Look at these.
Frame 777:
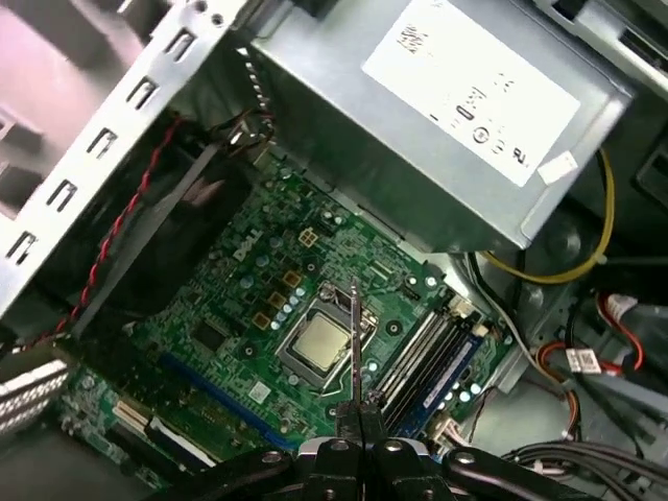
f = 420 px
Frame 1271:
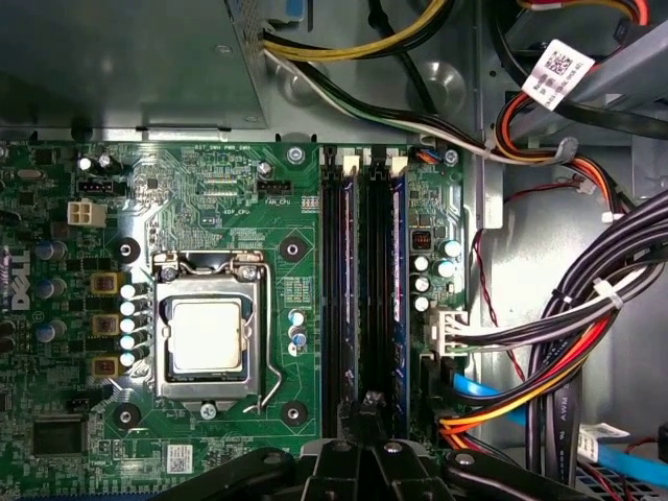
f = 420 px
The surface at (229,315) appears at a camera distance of 0.182m.
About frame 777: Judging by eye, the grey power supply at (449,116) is 0.161m from the camera.
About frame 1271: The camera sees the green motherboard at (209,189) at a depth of 0.189m.
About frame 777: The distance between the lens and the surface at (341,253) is 0.302m.
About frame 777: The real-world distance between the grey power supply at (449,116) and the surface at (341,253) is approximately 0.155m.
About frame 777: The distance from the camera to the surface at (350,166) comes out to 0.227m.
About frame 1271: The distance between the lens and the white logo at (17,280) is 0.183m.
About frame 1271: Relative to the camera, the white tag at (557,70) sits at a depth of 0.121m.
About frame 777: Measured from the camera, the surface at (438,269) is 0.314m away.
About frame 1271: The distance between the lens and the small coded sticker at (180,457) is 0.185m.
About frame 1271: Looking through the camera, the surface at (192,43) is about 0.120m away.
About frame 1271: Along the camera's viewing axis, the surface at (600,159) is 0.213m out.
